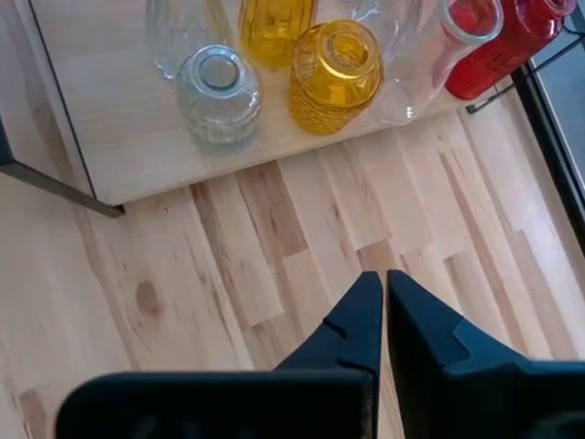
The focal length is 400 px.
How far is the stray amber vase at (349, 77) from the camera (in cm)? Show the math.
Actual size ≈ 6.9 cm
Edge pixels: (291, 77), (383, 77)
Size in the image = 383 - 291 = 92 px
Depth = focal length × actual size / size in the image = 400 × 6.9 / 92 = 30.0 cm
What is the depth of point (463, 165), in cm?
46.3
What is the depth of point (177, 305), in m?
0.357
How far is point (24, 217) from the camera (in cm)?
33.5
